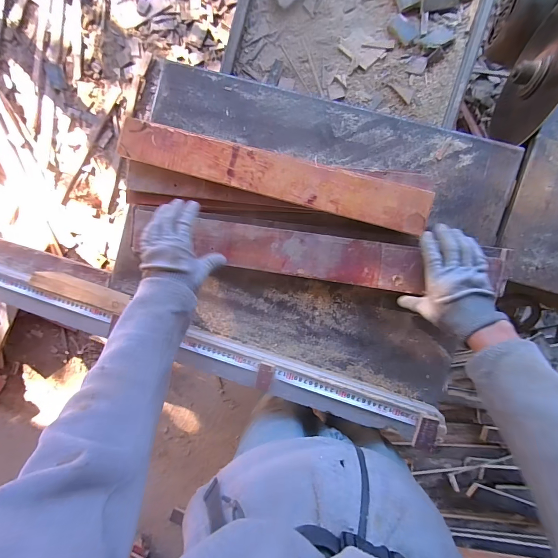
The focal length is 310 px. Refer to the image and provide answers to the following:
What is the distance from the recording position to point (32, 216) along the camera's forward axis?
4.507 ft

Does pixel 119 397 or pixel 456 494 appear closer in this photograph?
pixel 119 397

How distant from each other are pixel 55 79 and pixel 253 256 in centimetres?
140.4

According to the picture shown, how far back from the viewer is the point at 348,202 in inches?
20.91

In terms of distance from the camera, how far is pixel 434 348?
1.980 feet

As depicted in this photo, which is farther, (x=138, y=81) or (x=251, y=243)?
(x=138, y=81)

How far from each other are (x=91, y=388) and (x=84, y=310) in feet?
1.055

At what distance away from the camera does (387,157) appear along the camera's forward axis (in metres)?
0.584

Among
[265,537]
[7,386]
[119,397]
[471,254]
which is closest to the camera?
[265,537]

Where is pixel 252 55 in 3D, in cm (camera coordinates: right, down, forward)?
(-5.6, -47.5, 65.3)

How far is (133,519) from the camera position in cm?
29.8

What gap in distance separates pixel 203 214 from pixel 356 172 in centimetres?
29.2

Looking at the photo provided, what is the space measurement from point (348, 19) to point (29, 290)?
33.86 inches

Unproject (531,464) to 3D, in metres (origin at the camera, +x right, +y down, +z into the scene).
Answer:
(0.275, 0.202, 0.333)

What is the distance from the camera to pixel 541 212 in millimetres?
570

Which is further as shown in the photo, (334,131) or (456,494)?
(456,494)

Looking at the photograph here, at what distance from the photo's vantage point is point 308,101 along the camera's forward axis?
587 millimetres

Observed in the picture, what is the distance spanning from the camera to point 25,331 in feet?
4.723

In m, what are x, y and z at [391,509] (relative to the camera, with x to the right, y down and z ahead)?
(0.140, 0.288, 0.382)

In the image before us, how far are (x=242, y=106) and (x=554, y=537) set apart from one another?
74.5cm

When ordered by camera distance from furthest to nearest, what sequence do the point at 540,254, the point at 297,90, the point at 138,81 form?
the point at 138,81 > the point at 297,90 > the point at 540,254

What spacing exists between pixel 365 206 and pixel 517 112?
0.433 metres

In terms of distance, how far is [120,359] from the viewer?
0.372 m
